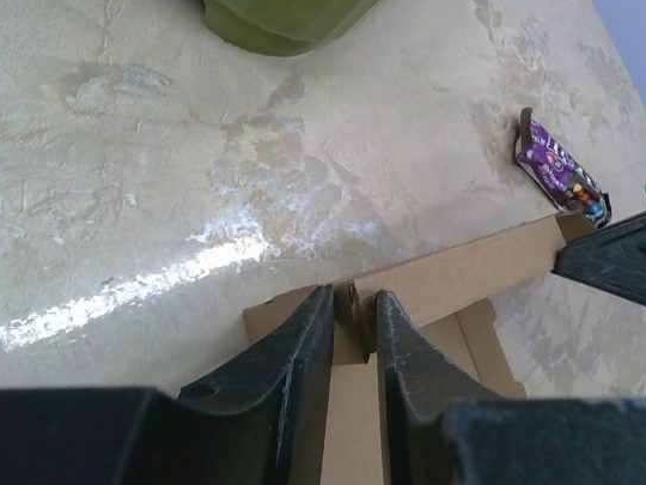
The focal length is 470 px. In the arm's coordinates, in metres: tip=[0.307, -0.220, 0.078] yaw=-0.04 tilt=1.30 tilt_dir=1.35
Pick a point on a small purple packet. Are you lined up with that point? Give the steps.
Small purple packet: at (561, 177)
Going straight down, the gripper lands at: (353, 300)
Offset right in the image ~ 0.232 m
Offset up in the image ~ 0.144 m
Image right, in the arm's axes = (cos(yaw), sin(yaw)) = (cos(-0.04), sin(-0.04)) = (0.999, -0.040)
Image up, in the arm's axes = (-sin(yaw), cos(yaw)) = (0.040, 0.999)
Move = offset right * image right + offset up * image up = 0.232 * (0.999, -0.040) + 0.144 * (0.040, 0.999) = (0.238, 0.135) m
Target = tip + move = (0.307, -0.220) + (0.238, 0.135) = (0.545, -0.085) m
Distance to move = sqrt(0.238**2 + 0.135**2) = 0.274 m
Lined up (within 0.02 m)? 0.274 >= 0.02, so no
